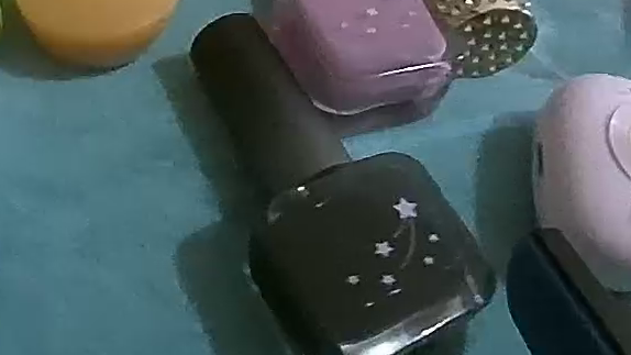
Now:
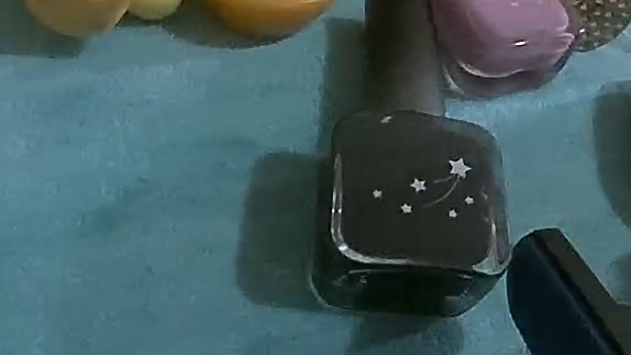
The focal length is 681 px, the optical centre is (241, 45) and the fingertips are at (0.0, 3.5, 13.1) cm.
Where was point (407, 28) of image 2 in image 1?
[256, 59]
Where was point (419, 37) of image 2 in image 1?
[272, 70]
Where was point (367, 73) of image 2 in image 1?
[216, 109]
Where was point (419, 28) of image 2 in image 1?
[267, 58]
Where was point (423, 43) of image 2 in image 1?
[278, 76]
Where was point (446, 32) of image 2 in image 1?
[294, 63]
